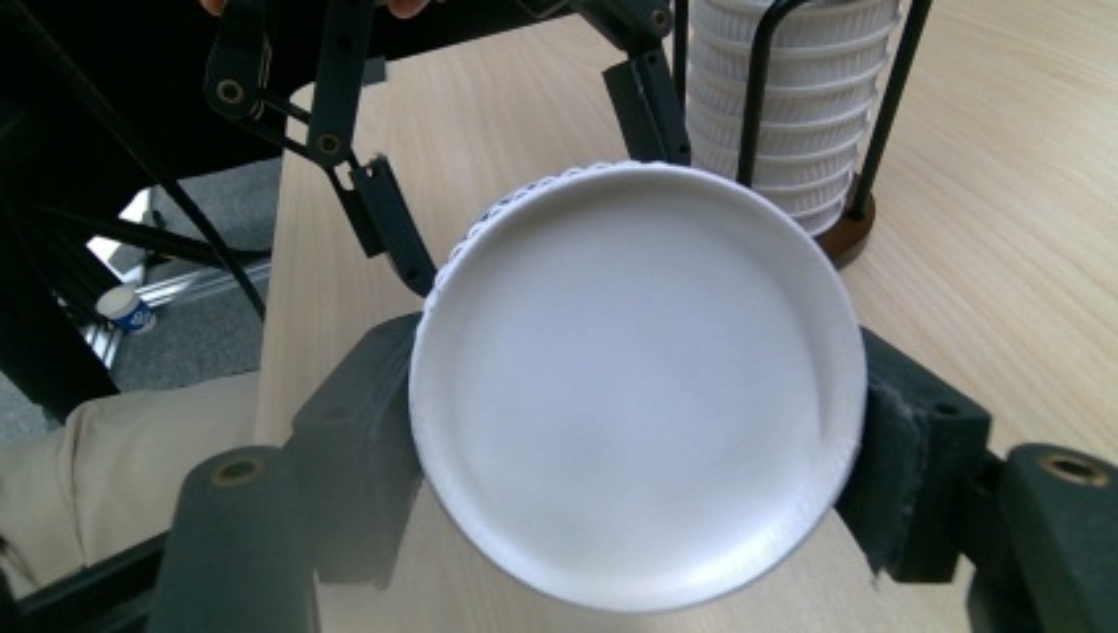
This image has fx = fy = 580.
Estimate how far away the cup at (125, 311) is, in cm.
137.9
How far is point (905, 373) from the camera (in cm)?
7.9
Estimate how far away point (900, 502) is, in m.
0.072
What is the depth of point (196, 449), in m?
0.343
